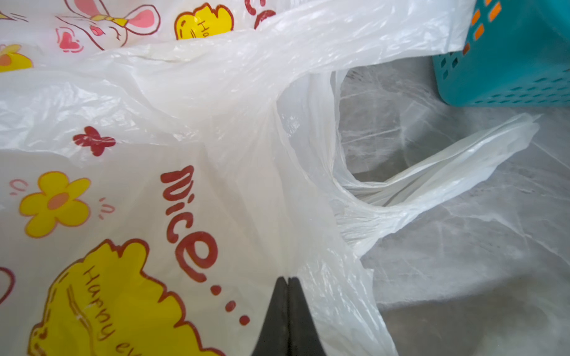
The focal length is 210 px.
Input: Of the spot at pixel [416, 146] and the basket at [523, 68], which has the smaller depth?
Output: The basket at [523, 68] is closer.
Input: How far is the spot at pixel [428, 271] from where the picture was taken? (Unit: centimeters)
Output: Depth: 16.0 cm.
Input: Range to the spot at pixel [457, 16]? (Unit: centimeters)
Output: That's 13.3 cm.
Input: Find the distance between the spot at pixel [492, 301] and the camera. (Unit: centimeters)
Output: 15.7 cm from the camera.
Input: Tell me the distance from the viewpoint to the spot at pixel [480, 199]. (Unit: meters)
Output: About 0.170 m.
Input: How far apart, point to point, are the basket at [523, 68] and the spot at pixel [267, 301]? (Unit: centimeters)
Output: They're about 19.3 cm apart.
